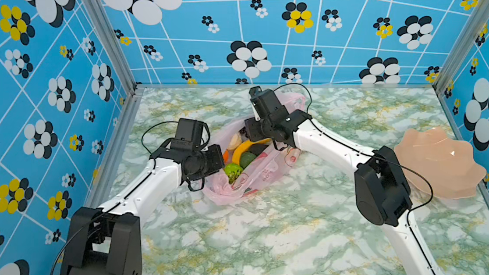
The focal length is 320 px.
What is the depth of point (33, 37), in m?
0.757
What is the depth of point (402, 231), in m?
0.611
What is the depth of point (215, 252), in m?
0.847
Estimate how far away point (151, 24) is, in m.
1.058
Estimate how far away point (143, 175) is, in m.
0.569
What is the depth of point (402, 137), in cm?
101.6
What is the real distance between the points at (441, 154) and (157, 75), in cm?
102.6
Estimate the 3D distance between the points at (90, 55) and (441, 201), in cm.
113.8
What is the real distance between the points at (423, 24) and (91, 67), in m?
1.082
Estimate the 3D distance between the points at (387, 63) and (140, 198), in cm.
100.0
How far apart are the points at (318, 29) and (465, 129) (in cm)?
61.7
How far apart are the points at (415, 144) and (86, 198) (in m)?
1.040
